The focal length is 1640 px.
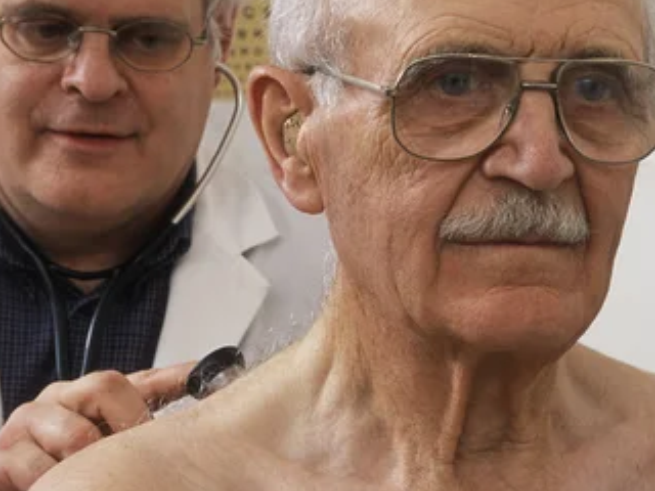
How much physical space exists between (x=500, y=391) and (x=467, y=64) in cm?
25

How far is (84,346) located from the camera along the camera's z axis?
1.84m

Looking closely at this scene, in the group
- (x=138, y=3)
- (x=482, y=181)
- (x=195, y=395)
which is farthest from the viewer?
(x=138, y=3)

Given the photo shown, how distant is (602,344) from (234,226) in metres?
0.48

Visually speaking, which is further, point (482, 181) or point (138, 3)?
point (138, 3)

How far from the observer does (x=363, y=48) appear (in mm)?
1128

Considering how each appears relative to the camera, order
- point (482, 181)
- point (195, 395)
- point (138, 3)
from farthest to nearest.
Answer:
1. point (138, 3)
2. point (195, 395)
3. point (482, 181)

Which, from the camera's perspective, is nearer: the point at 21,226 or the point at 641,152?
the point at 641,152

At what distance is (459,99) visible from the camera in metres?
1.09

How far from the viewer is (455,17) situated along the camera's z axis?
108 cm

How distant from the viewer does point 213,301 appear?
1.91m

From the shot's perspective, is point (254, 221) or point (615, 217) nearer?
point (615, 217)

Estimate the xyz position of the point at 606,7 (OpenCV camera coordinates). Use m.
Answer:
(0.19, -0.16, 1.11)

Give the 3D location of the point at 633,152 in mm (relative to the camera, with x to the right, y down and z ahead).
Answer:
(209, -63, 1116)

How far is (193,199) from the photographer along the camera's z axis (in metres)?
1.90

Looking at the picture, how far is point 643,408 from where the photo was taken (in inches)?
50.5

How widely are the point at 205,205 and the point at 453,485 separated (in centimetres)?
90

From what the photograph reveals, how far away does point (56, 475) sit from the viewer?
1172 millimetres

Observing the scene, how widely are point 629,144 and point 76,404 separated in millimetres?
512

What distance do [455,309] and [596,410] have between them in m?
0.25

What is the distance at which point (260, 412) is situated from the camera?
3.98 ft

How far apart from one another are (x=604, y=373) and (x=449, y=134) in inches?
12.3

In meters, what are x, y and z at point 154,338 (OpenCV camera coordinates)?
(-0.20, 0.11, 1.89)
